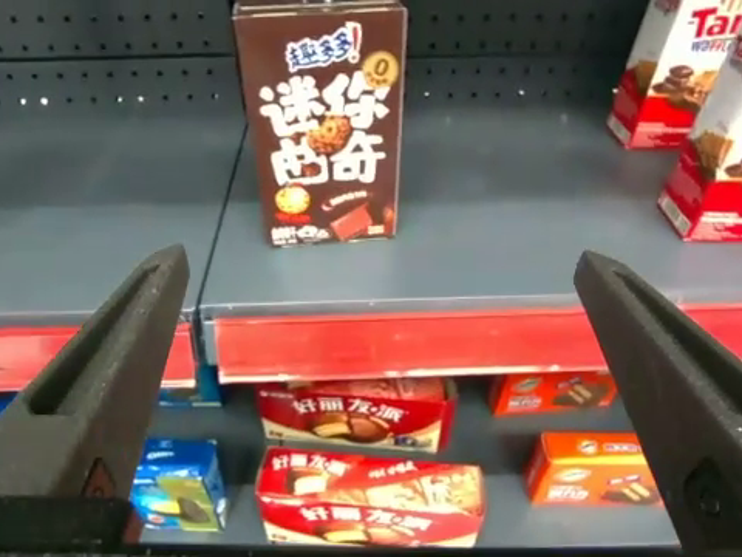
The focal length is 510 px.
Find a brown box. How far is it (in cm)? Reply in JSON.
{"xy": [317, 116], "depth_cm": 28.4}
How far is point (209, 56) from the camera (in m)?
0.472
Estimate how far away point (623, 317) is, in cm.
10.1
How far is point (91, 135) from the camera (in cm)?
47.4
